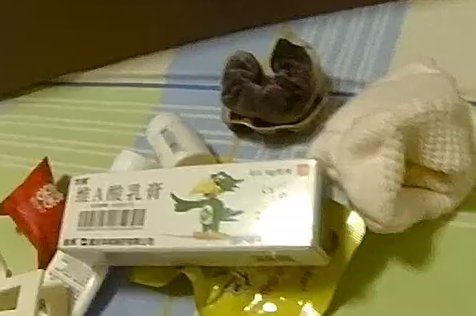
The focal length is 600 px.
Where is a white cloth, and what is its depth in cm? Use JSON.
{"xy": [405, 149], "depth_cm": 24.5}
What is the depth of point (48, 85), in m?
0.41
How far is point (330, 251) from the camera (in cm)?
25.2
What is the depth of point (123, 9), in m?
0.36
